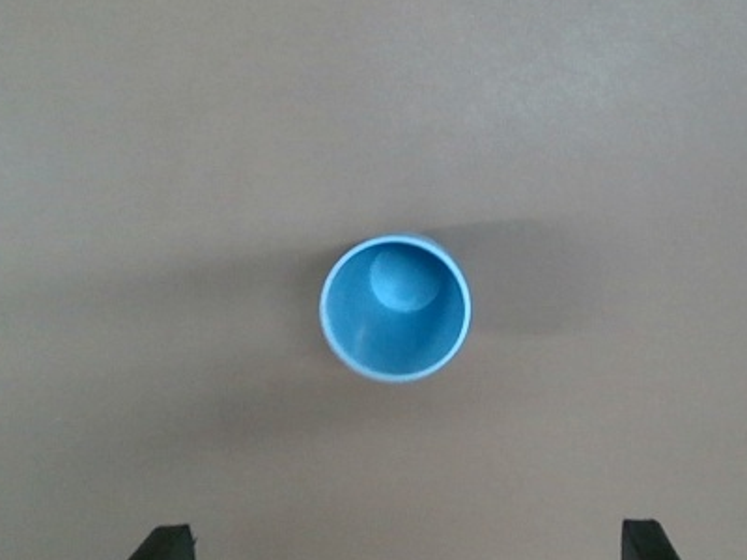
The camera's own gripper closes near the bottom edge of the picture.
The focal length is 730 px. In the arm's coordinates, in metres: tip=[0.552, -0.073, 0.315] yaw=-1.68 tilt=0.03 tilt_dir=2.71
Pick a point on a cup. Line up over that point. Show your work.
Cup: at (396, 305)
Spot straight below the gripper: (440, 293)
Gap right in the image ~ -0.029 m
Gap up in the image ~ -0.008 m
Image right, in the arm's axes = (cos(yaw), sin(yaw)) = (cos(-1.68), sin(-1.68)) = (-0.109, -0.994)
Image up, in the arm's axes = (-sin(yaw), cos(yaw)) = (0.994, -0.109)
Move = gap right * image right + gap up * image up = -0.029 * (-0.109, -0.994) + (-0.008) * (0.994, -0.109) = (-0.005, 0.030) m
Goal = tip + move = (0.552, -0.073) + (-0.005, 0.030) = (0.547, -0.043) m
Distance to move = sqrt((-0.005)**2 + 0.030**2) = 0.030 m
Lined up before moving (within 0.02 m)? 0.030 >= 0.02, so no
